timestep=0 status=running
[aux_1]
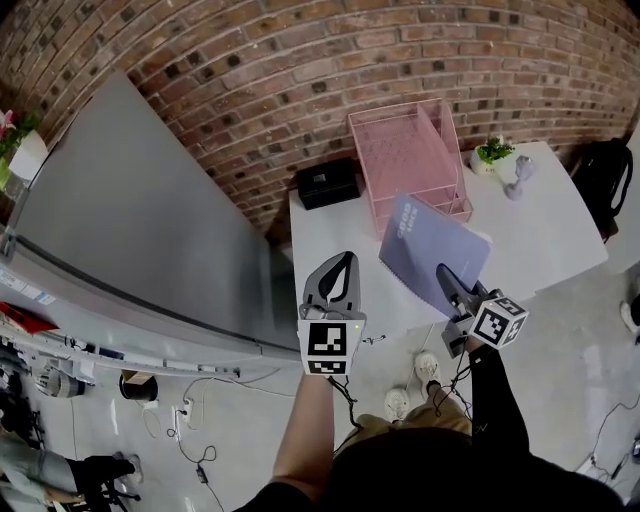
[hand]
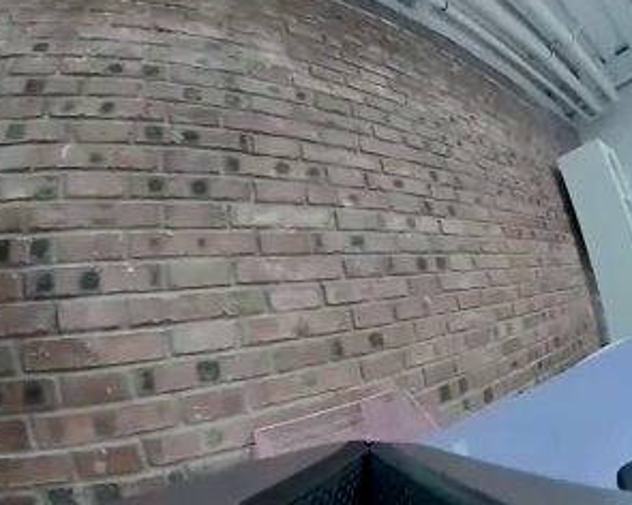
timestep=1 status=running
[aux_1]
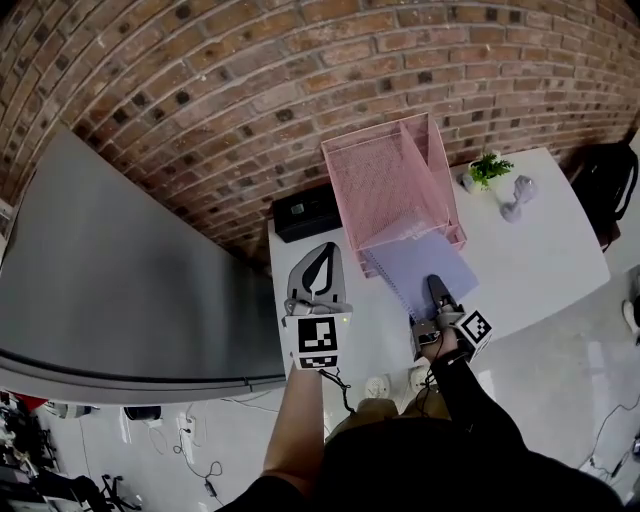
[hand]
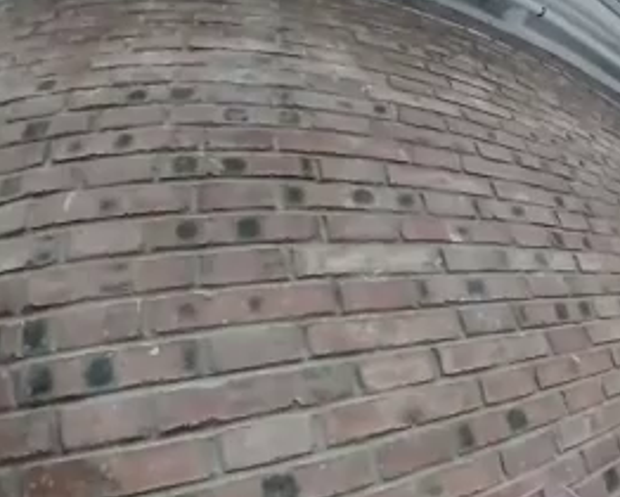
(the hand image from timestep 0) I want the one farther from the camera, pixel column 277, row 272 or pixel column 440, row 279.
Pixel column 440, row 279
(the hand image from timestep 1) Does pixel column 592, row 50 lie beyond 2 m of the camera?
No
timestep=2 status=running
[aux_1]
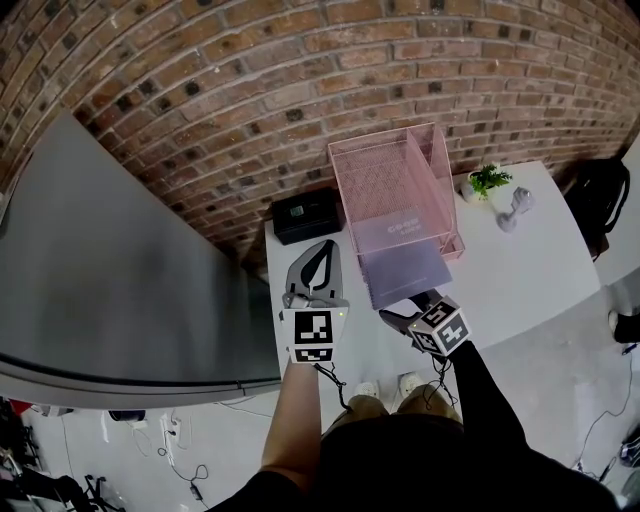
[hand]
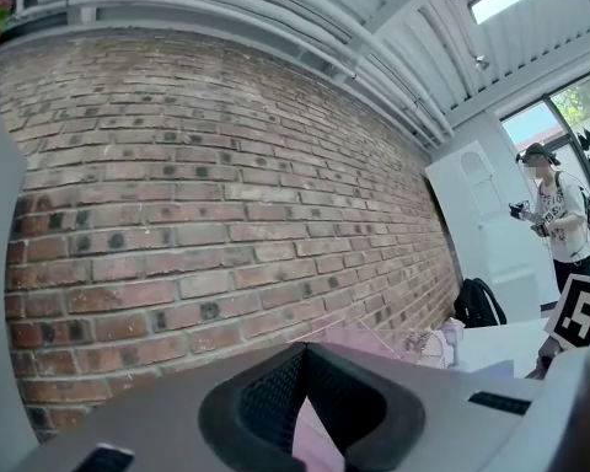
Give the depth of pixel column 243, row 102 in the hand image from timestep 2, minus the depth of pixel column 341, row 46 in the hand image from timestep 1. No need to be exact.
-0.24 m
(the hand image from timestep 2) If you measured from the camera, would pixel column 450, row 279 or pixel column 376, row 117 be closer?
Pixel column 450, row 279
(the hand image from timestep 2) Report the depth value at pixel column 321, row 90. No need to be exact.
1.02 m
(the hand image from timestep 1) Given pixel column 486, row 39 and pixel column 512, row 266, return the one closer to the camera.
Pixel column 512, row 266
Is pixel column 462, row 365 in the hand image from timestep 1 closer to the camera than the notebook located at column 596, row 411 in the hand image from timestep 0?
No
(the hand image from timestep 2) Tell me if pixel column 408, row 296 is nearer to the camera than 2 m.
Yes
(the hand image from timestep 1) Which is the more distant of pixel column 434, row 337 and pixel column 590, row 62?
Pixel column 590, row 62
